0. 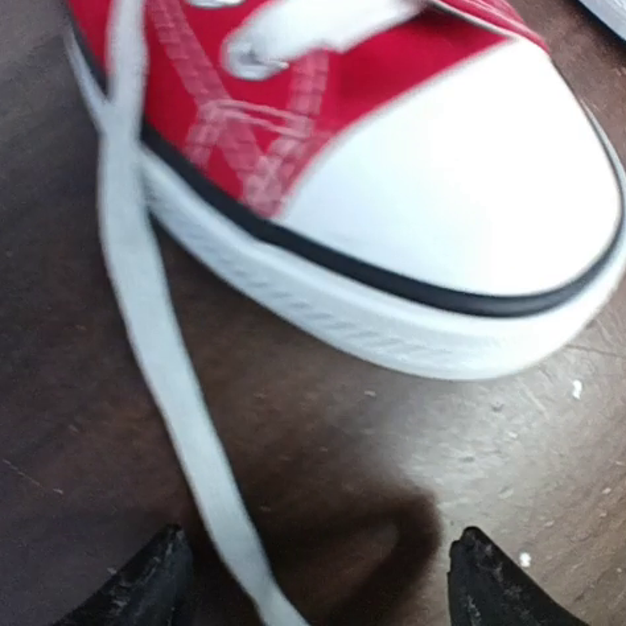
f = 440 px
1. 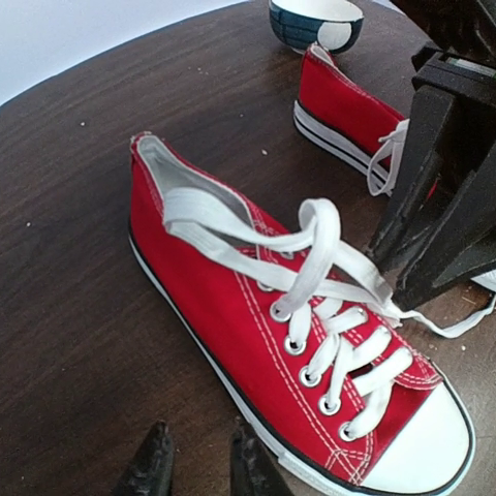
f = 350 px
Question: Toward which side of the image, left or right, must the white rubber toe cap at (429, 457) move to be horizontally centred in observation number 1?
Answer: left

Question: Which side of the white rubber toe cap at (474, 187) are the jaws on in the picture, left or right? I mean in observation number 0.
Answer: left

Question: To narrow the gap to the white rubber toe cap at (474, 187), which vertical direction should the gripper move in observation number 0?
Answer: up

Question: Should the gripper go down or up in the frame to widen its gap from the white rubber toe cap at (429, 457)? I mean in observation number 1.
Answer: up

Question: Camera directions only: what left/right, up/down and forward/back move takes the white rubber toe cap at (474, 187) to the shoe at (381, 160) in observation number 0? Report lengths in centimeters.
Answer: left by 1.4, up by 0.4, forward by 0.1

